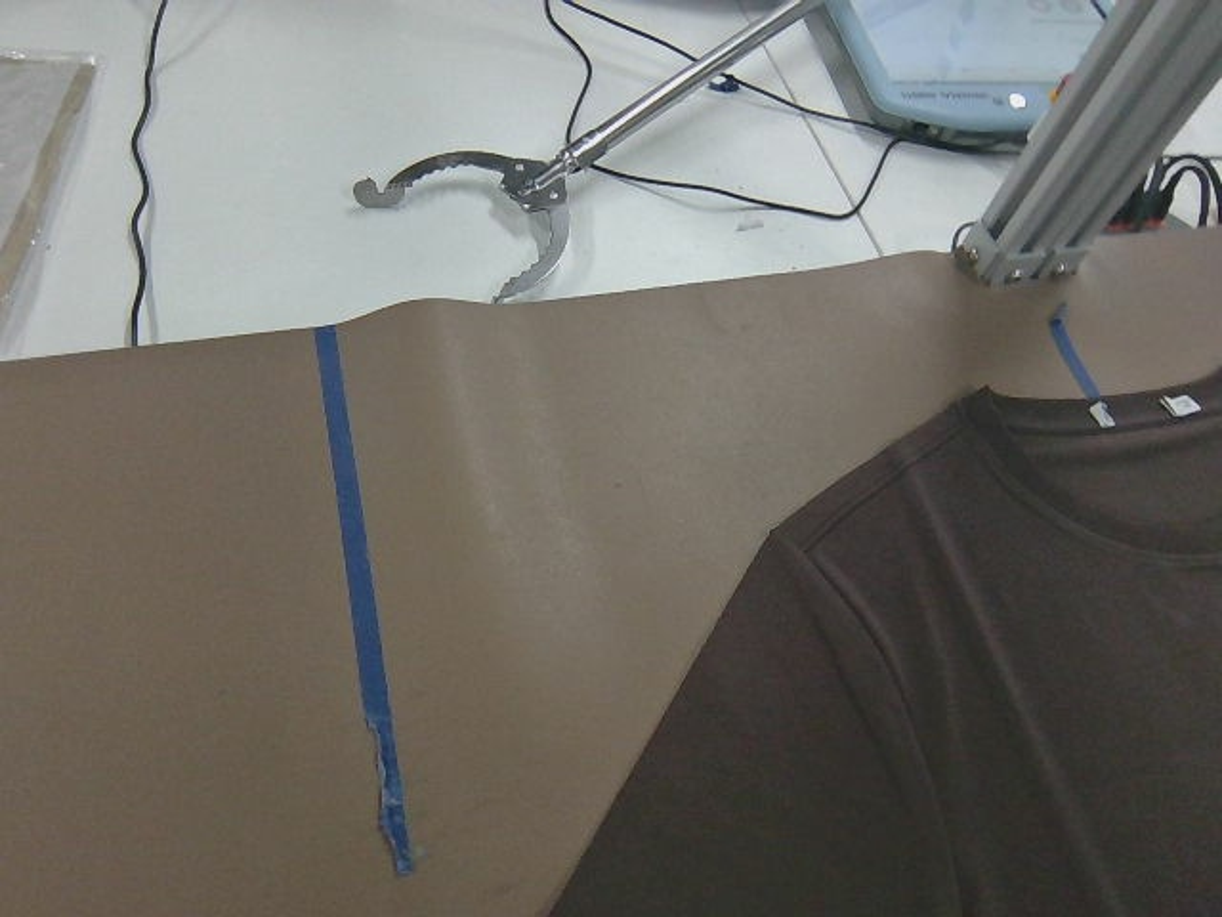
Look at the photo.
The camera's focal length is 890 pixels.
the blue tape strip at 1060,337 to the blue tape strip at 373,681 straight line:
41.7 centimetres.
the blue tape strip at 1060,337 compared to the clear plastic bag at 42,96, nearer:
The blue tape strip.
